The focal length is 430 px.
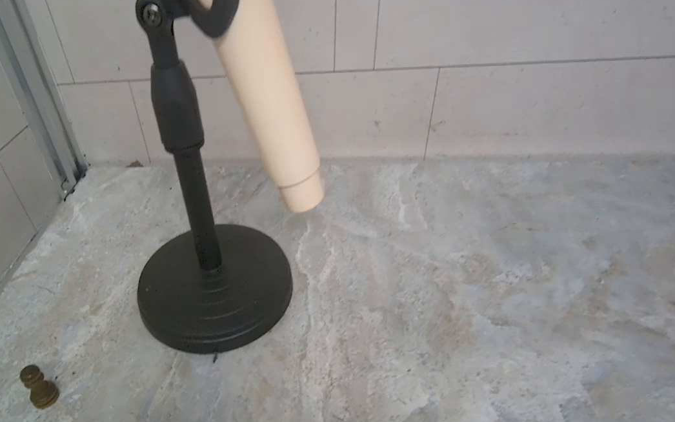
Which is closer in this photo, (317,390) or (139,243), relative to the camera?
(317,390)

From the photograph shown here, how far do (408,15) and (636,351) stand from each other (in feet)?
0.98

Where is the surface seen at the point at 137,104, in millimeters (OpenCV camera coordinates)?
(-209, -102, 432)

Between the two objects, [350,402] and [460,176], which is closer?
[350,402]

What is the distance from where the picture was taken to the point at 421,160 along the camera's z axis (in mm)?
425

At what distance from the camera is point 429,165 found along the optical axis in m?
0.42

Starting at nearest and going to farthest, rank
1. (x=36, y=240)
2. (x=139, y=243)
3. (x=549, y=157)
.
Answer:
(x=139, y=243) → (x=36, y=240) → (x=549, y=157)

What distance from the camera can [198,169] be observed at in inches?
10.02

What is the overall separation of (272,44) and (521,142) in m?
0.31

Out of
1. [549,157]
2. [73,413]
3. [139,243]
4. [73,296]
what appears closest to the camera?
[73,413]

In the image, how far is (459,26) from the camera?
42.2 cm

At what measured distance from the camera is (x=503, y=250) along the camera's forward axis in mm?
334

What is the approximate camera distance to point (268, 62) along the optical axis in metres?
0.21

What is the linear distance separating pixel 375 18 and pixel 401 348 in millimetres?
284

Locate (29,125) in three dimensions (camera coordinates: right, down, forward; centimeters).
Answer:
(-29.2, -7.6, 37.7)

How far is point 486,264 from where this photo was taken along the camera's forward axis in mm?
323

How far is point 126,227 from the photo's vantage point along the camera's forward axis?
0.35m

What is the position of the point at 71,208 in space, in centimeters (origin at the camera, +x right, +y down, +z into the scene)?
(-25.2, -0.3, 37.5)

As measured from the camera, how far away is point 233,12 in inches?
7.52

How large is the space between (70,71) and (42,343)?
0.27 meters

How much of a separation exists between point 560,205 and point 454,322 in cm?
15.3
